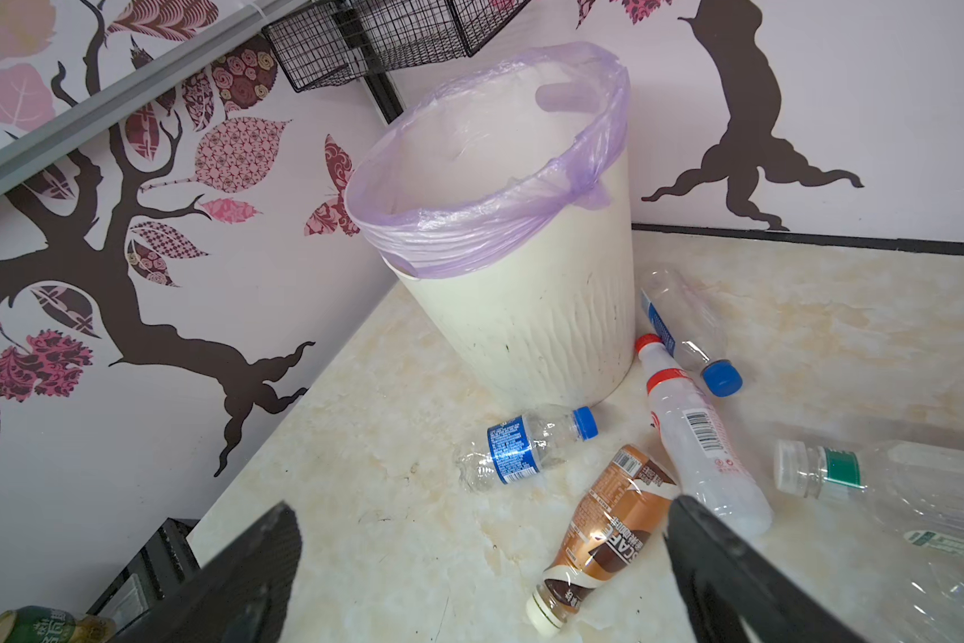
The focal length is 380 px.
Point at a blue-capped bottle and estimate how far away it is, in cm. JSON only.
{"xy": [525, 445], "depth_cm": 39.2}
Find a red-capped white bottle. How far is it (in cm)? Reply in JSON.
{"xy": [714, 476], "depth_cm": 30.9}
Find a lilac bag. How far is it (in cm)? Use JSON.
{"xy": [503, 150], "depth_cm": 47.1}
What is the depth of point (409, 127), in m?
0.426
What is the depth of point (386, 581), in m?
0.413
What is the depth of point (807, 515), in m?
0.318
